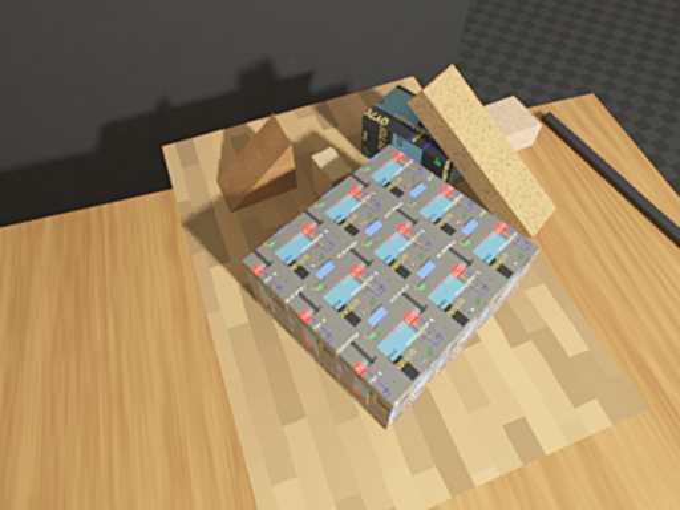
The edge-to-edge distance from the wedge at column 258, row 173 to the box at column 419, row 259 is 7.2 centimeters.
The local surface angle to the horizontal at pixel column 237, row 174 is 40 deg.
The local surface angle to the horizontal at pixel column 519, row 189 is 34 deg.
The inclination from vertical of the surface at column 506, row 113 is 90 deg.
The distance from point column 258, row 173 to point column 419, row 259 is 18.9 centimeters.
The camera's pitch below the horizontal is 59 deg.
